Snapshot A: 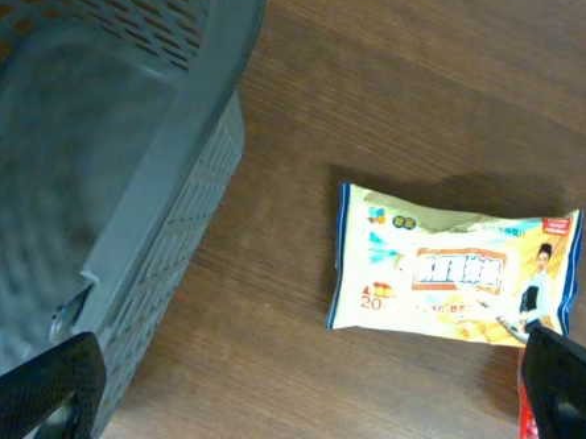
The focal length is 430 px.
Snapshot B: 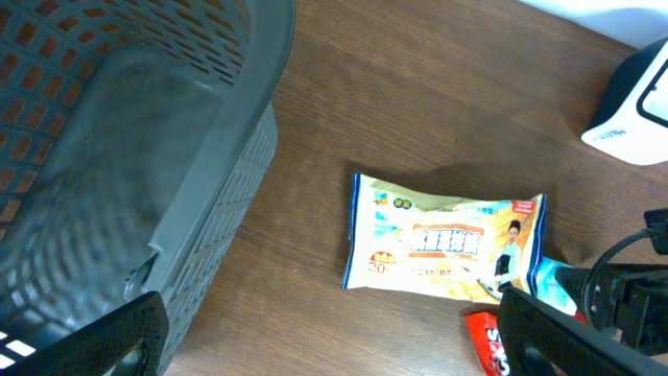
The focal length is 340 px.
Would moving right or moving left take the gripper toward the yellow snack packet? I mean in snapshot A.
Right
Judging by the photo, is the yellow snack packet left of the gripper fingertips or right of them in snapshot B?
Right
